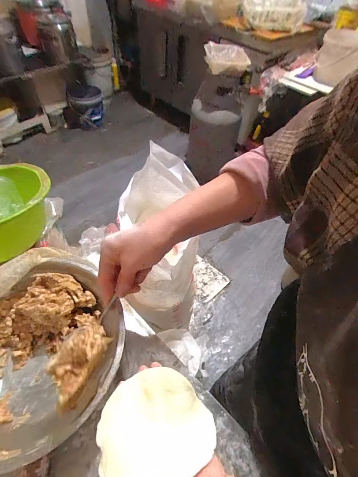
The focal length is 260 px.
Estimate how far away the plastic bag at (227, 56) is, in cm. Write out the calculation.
Opposite edges: (204, 59), (250, 59)
Actual size ≈ 24.7 cm
Apparent size = 250 − 204 = 46 px
Depth = focal length × actual size / apparent size = 260 × 24.7 / 46 = 139.6 cm
